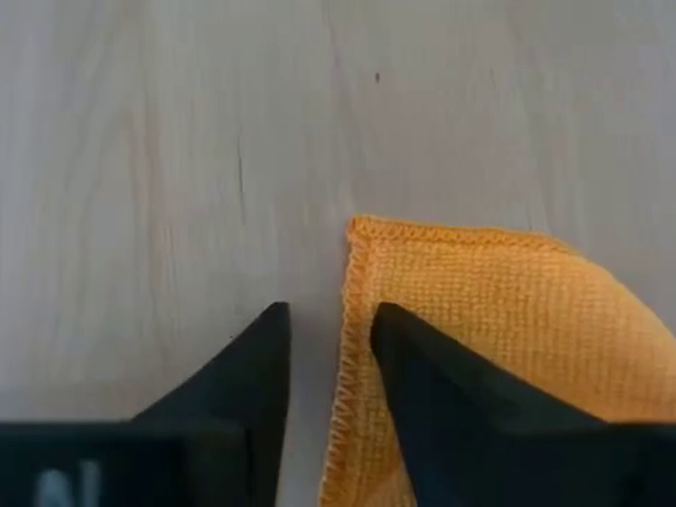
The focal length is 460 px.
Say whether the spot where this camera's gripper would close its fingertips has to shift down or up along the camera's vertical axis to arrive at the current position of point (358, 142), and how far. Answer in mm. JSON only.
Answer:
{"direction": "up", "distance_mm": 47}

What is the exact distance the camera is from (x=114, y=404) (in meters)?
0.11

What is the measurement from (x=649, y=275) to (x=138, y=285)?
0.13 meters

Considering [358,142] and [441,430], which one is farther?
[358,142]

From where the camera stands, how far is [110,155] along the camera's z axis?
111mm

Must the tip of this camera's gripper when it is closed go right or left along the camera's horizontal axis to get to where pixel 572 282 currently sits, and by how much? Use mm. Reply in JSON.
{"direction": "right", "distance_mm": 56}

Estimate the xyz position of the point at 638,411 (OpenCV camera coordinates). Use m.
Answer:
(0.070, 0.037, 0.112)

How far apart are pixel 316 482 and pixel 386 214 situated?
0.225 feet

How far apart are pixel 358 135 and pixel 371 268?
34 mm

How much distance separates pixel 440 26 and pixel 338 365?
0.09m

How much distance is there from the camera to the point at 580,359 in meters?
0.11

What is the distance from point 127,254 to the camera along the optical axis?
109 mm

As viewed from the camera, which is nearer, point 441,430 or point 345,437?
point 441,430

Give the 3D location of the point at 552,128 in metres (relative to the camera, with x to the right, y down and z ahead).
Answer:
(0.054, -0.032, 0.121)

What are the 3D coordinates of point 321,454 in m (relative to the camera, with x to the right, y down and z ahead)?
(-0.004, 0.049, 0.112)

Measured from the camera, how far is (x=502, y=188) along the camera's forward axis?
120 mm

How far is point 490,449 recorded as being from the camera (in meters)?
0.07

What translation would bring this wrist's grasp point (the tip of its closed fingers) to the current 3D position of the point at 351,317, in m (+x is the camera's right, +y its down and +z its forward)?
(0.002, -0.003, 0.005)

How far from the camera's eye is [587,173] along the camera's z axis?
4.78 inches

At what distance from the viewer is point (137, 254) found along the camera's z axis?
11.0cm

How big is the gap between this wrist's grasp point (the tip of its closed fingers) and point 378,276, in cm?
1.7

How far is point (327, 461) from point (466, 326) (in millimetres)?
48

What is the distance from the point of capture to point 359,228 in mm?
115

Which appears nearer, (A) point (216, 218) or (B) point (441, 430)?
(B) point (441, 430)

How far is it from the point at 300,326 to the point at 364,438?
31mm
